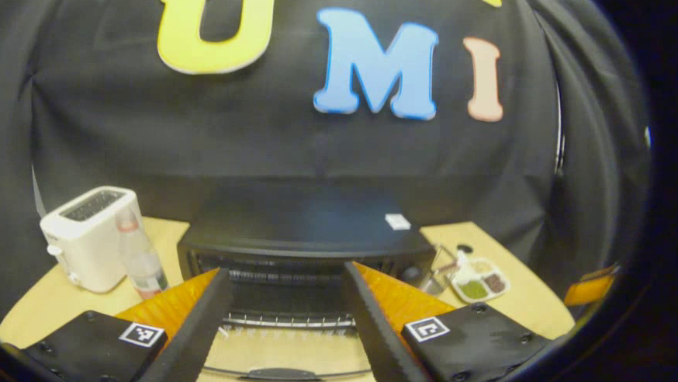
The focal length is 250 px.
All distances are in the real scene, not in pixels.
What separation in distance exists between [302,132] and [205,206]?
328mm

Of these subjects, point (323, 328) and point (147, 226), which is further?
point (147, 226)

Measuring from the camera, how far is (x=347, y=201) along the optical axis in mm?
447

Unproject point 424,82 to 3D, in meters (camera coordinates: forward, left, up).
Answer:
(0.604, -0.256, 0.324)

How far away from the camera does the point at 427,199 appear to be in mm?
758

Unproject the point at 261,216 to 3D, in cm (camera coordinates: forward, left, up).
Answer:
(35.4, 11.4, -4.4)

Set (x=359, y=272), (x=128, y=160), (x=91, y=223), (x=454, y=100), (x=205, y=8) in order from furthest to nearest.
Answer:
(x=454, y=100), (x=128, y=160), (x=205, y=8), (x=91, y=223), (x=359, y=272)

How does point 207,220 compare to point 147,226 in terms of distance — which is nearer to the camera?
point 207,220

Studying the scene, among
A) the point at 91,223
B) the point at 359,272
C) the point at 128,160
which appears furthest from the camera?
the point at 128,160

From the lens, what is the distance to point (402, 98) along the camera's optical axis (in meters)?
0.613

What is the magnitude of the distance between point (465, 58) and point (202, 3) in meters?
0.772

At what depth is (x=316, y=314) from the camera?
34.5cm

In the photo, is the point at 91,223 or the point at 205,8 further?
the point at 205,8

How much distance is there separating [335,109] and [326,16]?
0.277 meters

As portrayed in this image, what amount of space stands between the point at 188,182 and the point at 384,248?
53.0 centimetres

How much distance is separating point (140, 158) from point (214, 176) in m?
0.225

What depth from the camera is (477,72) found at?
2.037 feet

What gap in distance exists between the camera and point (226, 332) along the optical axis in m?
0.304

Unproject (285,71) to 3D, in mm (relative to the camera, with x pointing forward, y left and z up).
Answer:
(514, 114, 321)

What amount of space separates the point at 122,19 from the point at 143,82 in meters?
0.260

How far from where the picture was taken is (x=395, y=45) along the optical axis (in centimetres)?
54.2

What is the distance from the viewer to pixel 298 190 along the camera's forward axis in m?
0.473

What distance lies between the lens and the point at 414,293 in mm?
117
